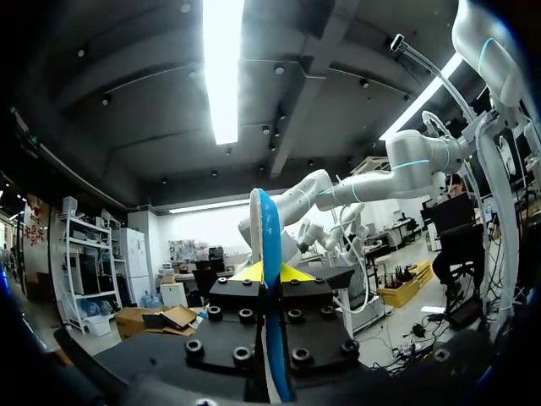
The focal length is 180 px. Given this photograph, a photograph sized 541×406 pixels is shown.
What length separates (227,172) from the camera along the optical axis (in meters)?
4.747

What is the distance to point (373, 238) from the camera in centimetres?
510.2

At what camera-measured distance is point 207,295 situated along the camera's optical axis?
9.801 ft

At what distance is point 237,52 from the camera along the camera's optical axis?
1064 mm

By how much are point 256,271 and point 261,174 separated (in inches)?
190.68

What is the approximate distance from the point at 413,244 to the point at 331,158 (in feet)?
12.640

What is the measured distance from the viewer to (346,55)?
1615 millimetres

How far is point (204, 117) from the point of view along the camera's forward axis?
2772 millimetres

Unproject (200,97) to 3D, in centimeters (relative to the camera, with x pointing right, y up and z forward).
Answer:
(-112.5, 158.7, 233.1)

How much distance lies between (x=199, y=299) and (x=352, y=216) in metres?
3.840

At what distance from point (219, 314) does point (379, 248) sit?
249.6 centimetres

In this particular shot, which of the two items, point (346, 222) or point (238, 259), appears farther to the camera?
point (238, 259)

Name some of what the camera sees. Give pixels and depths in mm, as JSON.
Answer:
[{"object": "insole", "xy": [270, 244], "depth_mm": 99}]

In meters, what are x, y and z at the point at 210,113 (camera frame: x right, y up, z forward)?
(-0.659, 0.911, 1.690)

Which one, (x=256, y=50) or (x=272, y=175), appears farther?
(x=272, y=175)

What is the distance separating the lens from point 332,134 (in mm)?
4009

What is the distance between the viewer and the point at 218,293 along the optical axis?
7.3 centimetres

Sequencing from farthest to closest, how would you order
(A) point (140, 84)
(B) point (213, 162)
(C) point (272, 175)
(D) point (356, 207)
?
(C) point (272, 175) → (B) point (213, 162) → (A) point (140, 84) → (D) point (356, 207)
